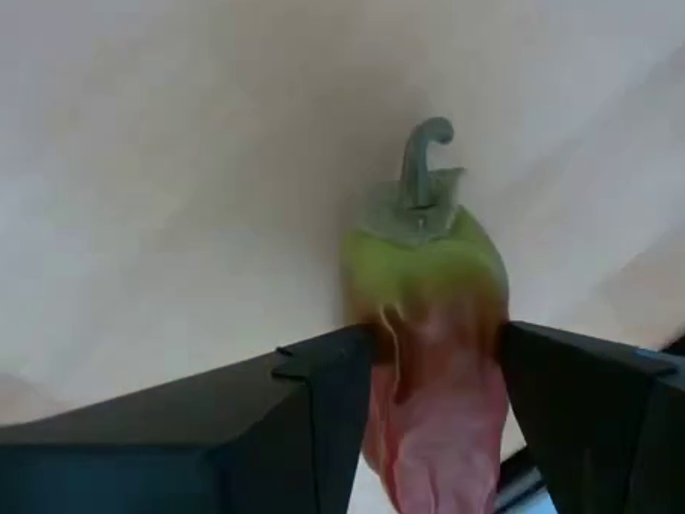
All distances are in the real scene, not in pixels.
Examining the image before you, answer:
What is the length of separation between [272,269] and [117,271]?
3.3cm

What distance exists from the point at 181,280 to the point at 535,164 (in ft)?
0.29

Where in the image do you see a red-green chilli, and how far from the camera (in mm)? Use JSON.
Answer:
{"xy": [425, 349], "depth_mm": 108}

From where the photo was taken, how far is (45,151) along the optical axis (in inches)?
3.82

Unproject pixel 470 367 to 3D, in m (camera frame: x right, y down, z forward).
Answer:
(0.030, 0.026, 0.110)

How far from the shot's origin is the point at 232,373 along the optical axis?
2.70 inches

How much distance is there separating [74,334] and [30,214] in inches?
1.20

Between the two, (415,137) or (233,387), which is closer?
(233,387)

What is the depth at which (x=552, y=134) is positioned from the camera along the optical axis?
112 millimetres

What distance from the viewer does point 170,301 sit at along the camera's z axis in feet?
0.39

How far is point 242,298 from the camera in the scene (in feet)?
0.39

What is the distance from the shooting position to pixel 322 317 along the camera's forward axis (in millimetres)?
127

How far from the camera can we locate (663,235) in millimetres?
133

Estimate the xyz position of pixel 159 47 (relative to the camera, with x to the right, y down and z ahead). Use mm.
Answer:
(-33, -38, 91)

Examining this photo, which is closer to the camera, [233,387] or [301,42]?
[233,387]

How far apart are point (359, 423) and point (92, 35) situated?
3.38 inches

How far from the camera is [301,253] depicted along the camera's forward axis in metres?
0.12

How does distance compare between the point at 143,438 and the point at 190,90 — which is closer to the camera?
the point at 143,438
